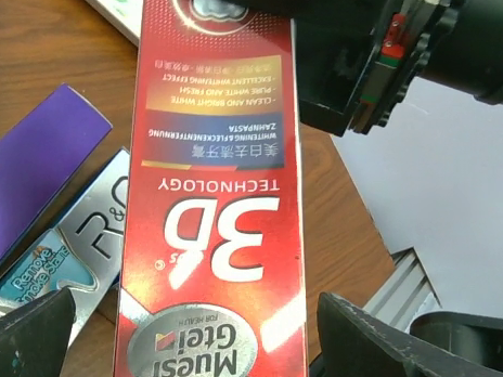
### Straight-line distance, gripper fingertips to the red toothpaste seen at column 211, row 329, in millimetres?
27

